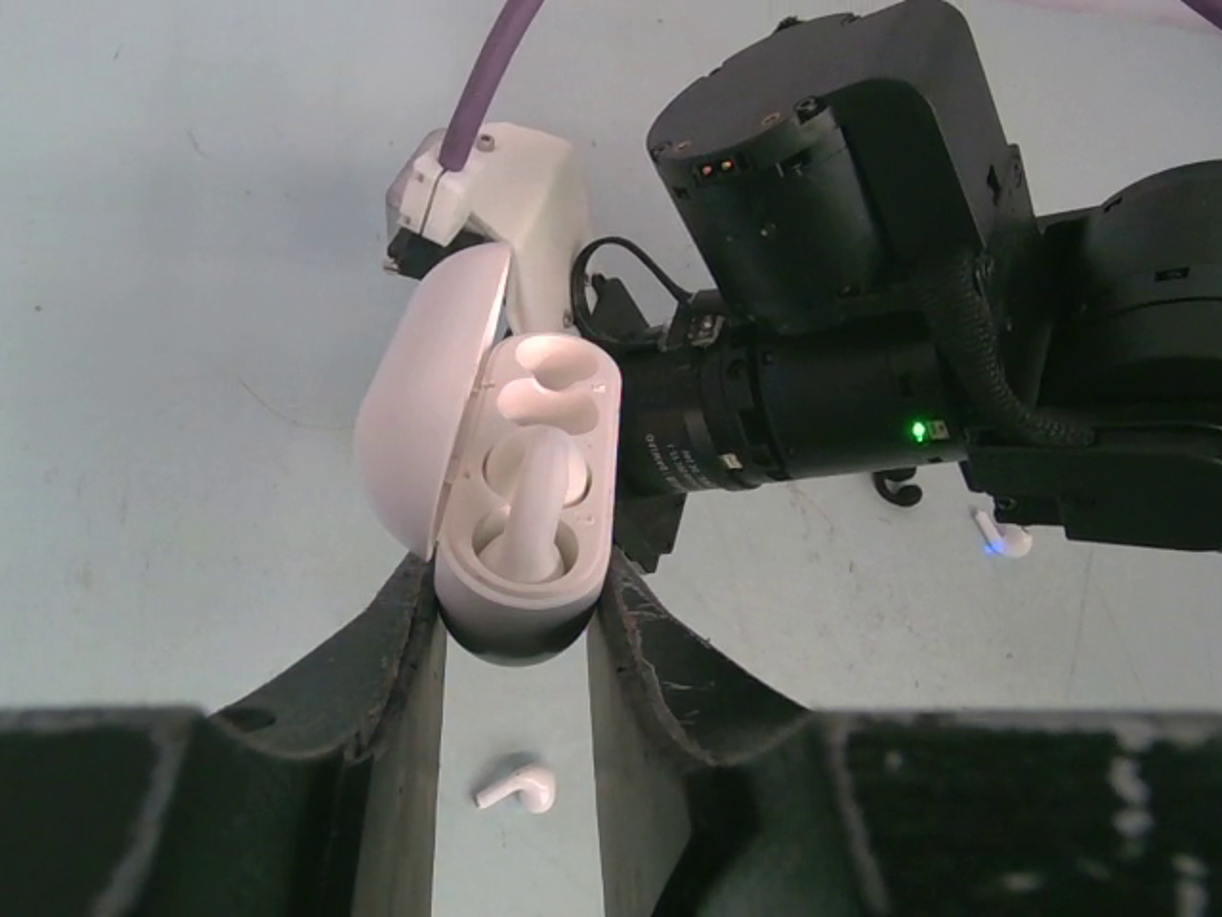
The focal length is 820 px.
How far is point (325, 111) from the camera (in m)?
0.457
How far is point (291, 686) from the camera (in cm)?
8.6
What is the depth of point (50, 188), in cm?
39.4
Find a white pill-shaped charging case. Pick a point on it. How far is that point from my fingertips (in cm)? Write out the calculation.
Where the fingertips would meet: pixel (525, 558), depth ≈ 14.9 cm
White pill-shaped charging case: pixel (484, 434), depth ≈ 12.5 cm
Ahead = object depth − fingertip depth = 12.5 − 14.9 = -2.4 cm
Right of the fingertips ≈ -0.6 cm
Down from the fingertips ≈ -2.2 cm
Distance = √(ahead² + right² + down²) = √((-2.4)² + (-0.6)² + (-2.2)²) = 3.3 cm
